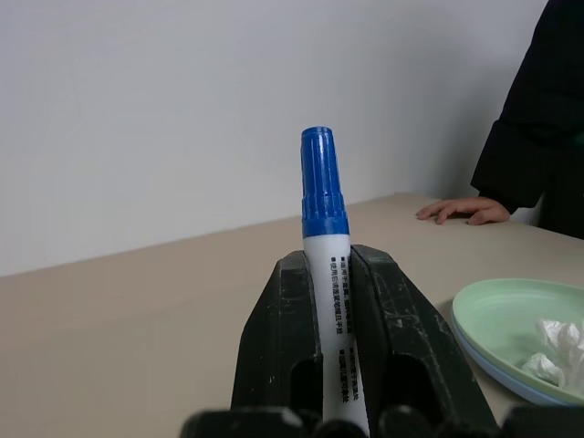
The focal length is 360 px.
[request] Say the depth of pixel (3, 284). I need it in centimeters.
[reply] ~45.2 centimetres
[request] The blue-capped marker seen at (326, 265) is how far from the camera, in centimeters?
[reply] ~9.1 centimetres
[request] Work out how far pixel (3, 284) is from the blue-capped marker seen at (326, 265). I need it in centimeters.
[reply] ~52.6 centimetres
